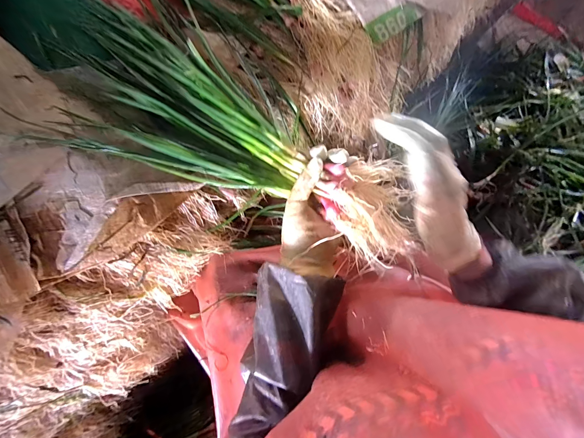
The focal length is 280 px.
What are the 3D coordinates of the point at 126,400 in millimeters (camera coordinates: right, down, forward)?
(-313, 344, 570)

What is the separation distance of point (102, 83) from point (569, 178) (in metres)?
0.84

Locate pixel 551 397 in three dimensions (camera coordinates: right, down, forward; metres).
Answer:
(0.146, 0.100, 0.154)

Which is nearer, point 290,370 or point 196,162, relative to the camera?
point 290,370

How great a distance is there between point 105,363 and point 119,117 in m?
0.35

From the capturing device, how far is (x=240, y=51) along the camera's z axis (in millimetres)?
414

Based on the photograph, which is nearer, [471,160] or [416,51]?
[416,51]

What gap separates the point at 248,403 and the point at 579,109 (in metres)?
0.85

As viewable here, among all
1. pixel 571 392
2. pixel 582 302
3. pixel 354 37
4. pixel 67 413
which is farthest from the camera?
pixel 67 413

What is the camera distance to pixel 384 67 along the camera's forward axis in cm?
46.3

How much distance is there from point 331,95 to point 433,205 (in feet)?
0.93

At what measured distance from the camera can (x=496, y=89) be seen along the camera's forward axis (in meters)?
0.68

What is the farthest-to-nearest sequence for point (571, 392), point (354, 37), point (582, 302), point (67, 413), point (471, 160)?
point (471, 160)
point (67, 413)
point (354, 37)
point (582, 302)
point (571, 392)

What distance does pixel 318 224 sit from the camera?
0.32 meters

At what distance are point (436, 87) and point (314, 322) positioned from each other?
0.72 meters

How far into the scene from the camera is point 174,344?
1.888 ft

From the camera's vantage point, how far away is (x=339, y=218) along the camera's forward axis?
0.30 meters

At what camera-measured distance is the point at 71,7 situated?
1.418ft

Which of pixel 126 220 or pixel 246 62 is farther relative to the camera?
pixel 246 62

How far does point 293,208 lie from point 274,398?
0.19 meters

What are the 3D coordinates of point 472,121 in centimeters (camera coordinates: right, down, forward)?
(43.2, -23.2, 64.8)

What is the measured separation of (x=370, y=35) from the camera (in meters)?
0.41

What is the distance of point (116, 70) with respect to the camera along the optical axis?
396mm
